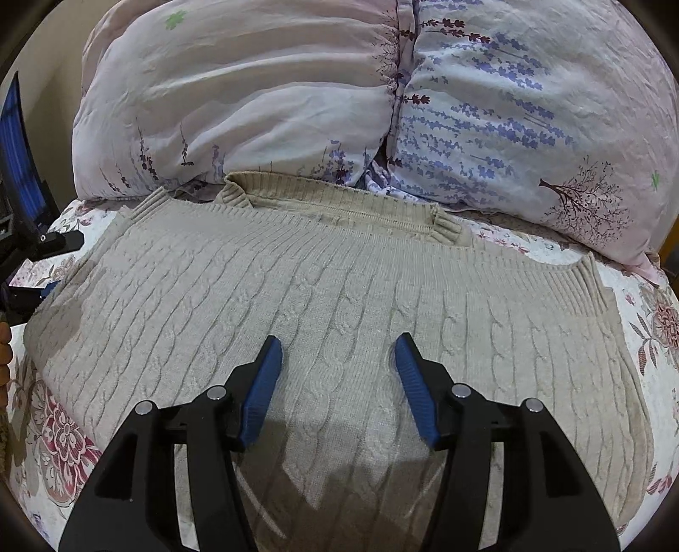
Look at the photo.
[request] Point [412, 308] and point [360, 487]: which one is nearer to the camera?
[a] point [360, 487]
[b] point [412, 308]
[reply] [a] point [360, 487]
[request] What distance is point [235, 184] from the camera at?
[a] 12 inches
[b] 8 inches
[reply] [b] 8 inches
[request] which is deeper point [328, 161] or point [199, 320]
[a] point [199, 320]
[b] point [328, 161]
[reply] [b] point [328, 161]
